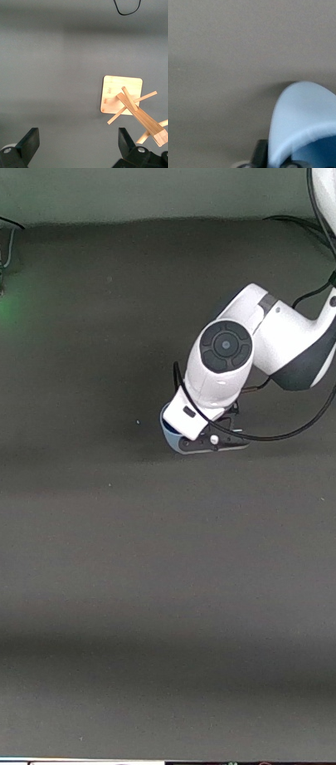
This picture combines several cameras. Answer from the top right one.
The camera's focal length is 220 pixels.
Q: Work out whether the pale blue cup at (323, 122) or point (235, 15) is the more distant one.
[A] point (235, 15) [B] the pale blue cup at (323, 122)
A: A
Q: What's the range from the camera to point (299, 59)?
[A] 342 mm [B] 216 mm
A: B
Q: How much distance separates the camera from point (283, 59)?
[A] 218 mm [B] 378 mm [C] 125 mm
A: A
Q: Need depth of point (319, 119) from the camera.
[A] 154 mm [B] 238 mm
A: A
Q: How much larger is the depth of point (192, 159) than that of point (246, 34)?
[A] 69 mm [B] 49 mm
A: B
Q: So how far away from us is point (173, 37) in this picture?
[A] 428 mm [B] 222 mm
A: B
